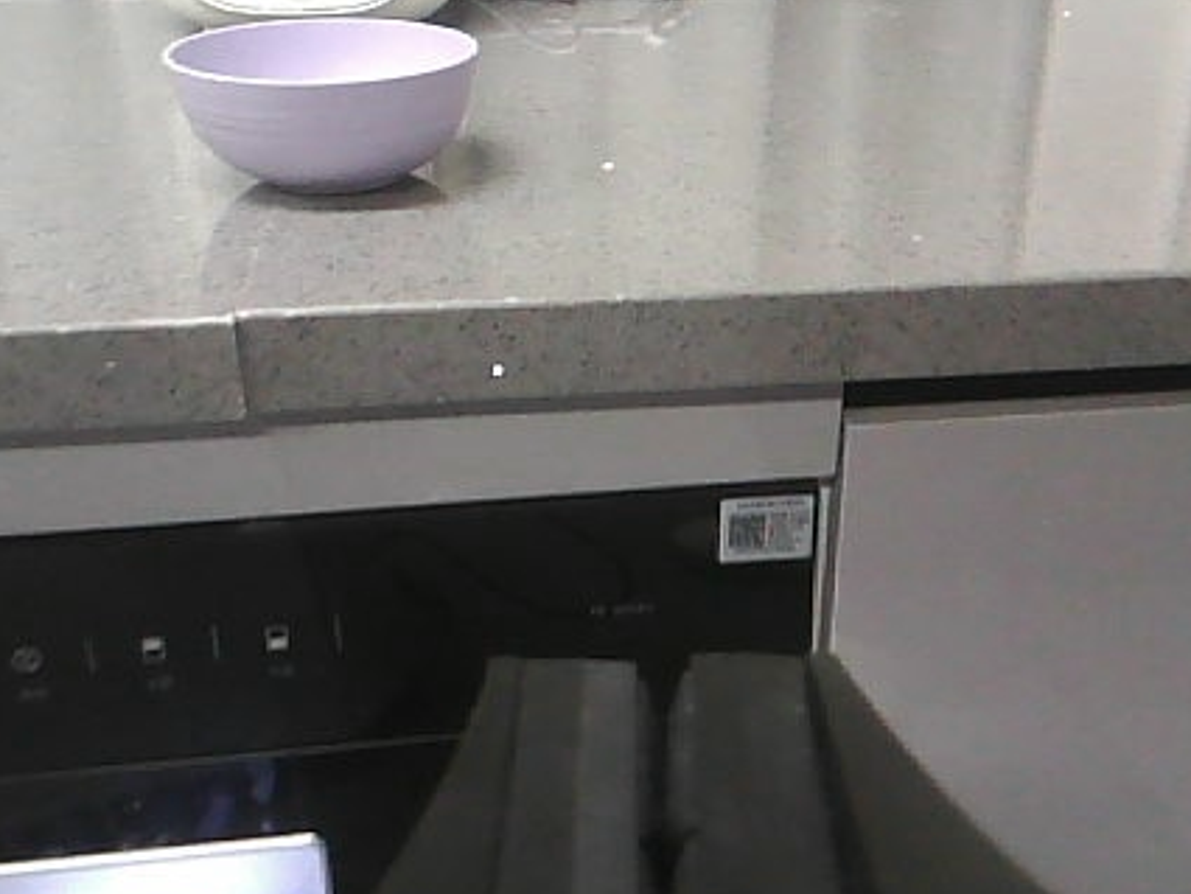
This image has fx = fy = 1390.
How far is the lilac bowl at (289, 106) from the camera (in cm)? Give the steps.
Actual size ~ 11.6 cm
Endpoints: (183, 106), (466, 106)
Size in the image = 466 - 183 = 283 px
Distance from the camera = focal length * actual size / size in the image = 1390 * 11.6 / 283 = 57.0 cm
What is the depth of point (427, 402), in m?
0.515
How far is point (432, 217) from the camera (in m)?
0.587
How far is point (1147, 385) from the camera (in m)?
0.569
